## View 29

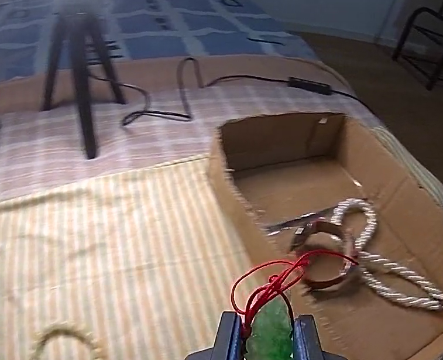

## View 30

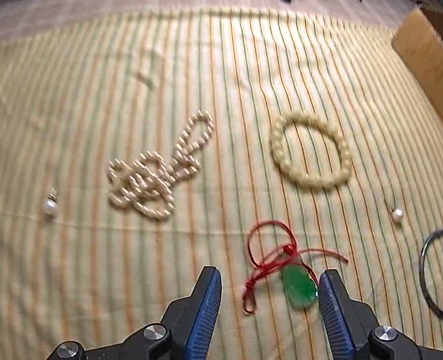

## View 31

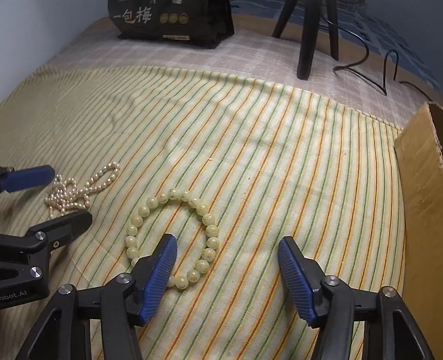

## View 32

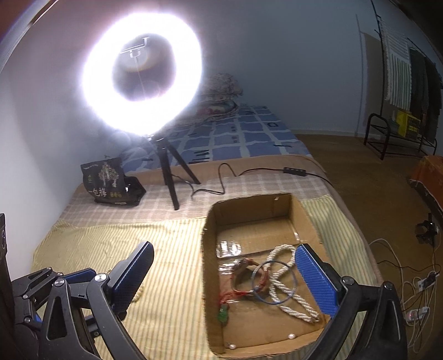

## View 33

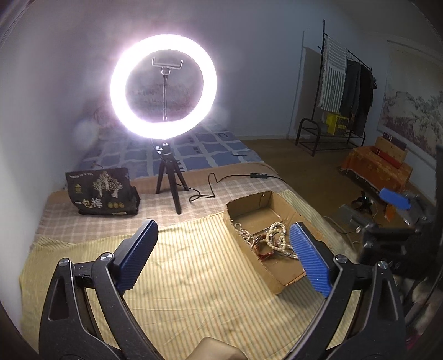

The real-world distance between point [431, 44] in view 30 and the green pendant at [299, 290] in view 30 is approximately 0.263 meters.
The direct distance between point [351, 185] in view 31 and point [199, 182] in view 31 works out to 0.112 meters.
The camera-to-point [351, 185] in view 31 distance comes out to 0.137 meters.
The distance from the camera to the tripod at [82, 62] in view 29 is 0.347 meters.
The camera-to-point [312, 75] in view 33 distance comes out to 1.802 meters.
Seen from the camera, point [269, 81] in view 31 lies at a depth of 0.204 meters.
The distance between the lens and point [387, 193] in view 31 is 0.131 meters.
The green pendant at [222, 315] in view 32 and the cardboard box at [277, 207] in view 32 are 0.225 meters apart.
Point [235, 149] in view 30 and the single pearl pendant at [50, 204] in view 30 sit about 0.120 meters from each other.
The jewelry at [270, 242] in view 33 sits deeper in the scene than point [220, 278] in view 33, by 0.051 meters.
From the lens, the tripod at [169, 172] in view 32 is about 0.405 meters away.
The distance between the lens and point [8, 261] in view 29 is 0.264 meters.
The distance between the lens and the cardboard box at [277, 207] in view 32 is 0.330 meters.
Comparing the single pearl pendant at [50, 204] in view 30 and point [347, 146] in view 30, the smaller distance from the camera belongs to the single pearl pendant at [50, 204] in view 30.
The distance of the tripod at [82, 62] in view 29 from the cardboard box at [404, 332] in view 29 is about 0.401 meters.
